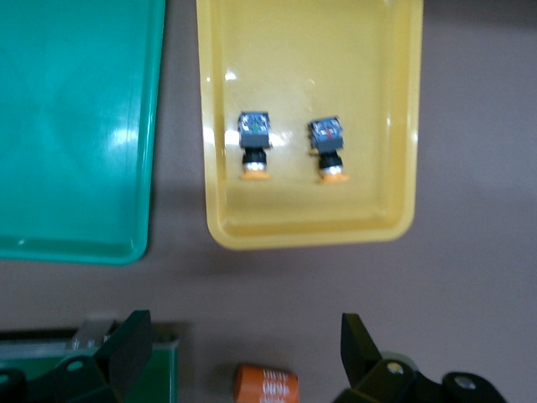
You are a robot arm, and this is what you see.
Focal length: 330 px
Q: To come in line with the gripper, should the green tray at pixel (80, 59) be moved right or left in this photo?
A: right
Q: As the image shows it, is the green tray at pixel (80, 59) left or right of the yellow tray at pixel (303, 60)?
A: left
